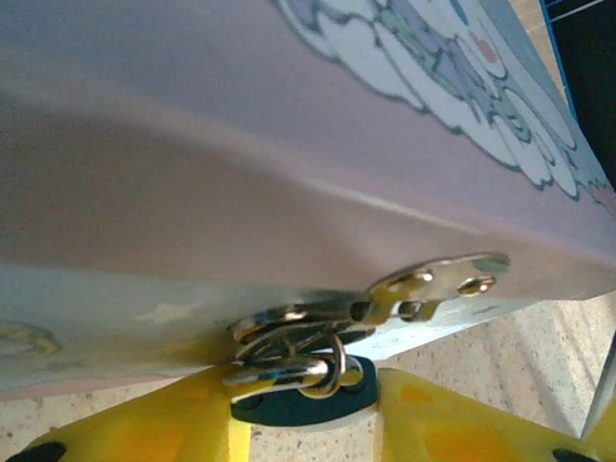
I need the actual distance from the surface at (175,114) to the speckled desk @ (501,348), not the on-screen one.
29.9 cm

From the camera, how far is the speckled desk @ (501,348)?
29.3 cm

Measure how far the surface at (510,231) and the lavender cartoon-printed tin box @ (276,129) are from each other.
3.8 cm

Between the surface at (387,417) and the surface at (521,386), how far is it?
27.1 cm

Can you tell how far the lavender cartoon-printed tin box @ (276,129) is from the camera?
3.8 cm

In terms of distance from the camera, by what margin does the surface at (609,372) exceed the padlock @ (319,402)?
37.3 cm

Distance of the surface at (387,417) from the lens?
7.4 cm

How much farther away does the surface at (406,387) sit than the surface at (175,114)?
4.9 cm

